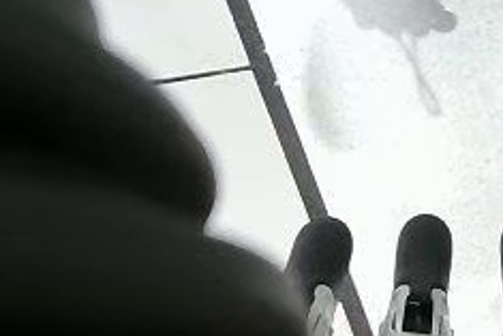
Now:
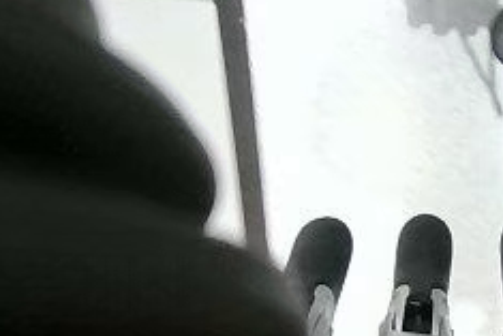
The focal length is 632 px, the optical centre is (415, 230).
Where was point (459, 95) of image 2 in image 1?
[501, 96]
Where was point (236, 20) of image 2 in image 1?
[271, 87]
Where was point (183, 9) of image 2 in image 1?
[228, 88]
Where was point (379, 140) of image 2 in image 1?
[435, 160]
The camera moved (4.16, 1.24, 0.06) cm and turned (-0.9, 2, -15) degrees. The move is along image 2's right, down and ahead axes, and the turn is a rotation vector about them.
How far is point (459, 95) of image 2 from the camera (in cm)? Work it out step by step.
Same point in image 1: (501, 96)
Lens distortion: small
With the camera's turn undone = (501, 96) rotated by (0.9, -2, 15) degrees = (512, 110)
Shift in x = 512 - 459 = 53 px
Pixels from centre = 512 - 415 = 97 px
Depth = (focal length * move right - pixels from centre * move ahead) / shift = (632 * 4.16 - 97 * 0.06) / 53 = (2629.12 - 5.82) / 53 = 2623.3 / 53 = 49.5 cm
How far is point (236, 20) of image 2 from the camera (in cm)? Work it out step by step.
Same point in image 1: (271, 87)
Lens distortion: small
With the camera's turn undone = (271, 87) rotated by (0.9, -2, 15) degrees = (291, 40)
Shift in x = 291 - 236 = 55 px
Pixels from centre = 291 - 415 = -124 px
Depth = (focal length * move right - pixels from centre * move ahead) / shift = (632 * 4.16 - (-124) * 0.06) / 55 = (2629.12 - (-7.44)) / 55 = 2636.56 / 55 = 47.9 cm
